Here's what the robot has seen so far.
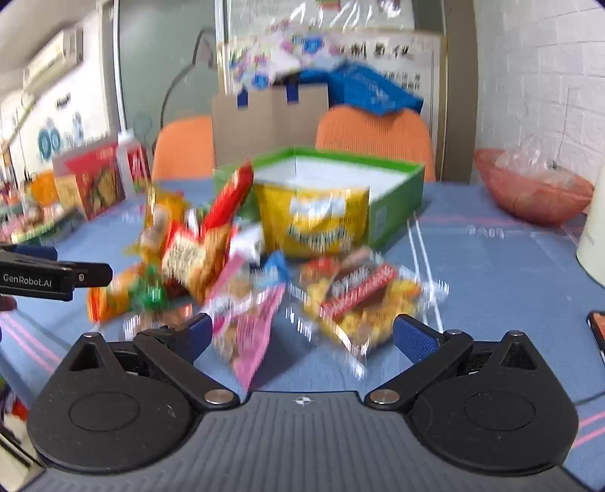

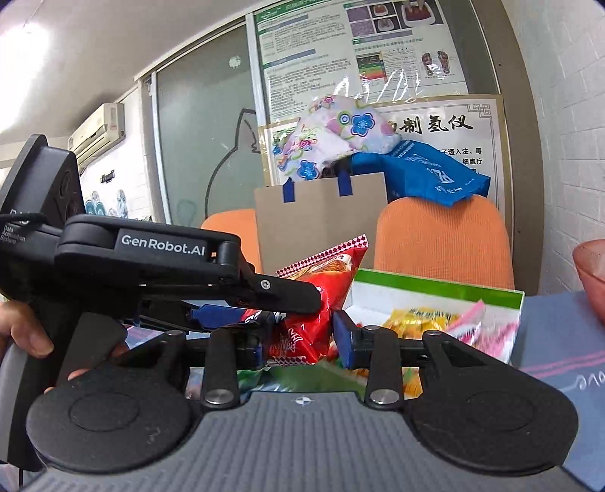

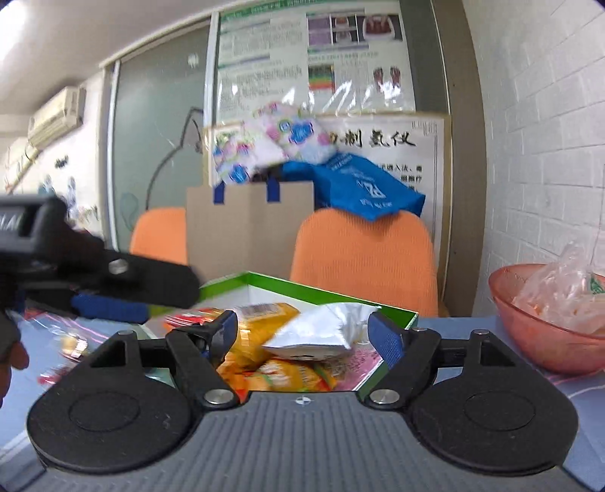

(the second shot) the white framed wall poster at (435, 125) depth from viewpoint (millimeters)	824
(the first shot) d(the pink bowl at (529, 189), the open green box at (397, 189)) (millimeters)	210
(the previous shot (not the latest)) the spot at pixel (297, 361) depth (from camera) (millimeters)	123
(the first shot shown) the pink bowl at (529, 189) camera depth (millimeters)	296
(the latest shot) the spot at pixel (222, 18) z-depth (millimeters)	906
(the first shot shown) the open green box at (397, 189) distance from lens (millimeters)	313
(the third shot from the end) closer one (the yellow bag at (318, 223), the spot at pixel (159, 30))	yellow bag at (318, 223)
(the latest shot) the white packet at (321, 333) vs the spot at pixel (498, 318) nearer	white packet at (321, 333)
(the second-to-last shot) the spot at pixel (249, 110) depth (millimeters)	1108
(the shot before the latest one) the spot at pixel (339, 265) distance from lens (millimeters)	143
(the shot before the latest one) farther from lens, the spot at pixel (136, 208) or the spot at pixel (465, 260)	spot at pixel (136, 208)
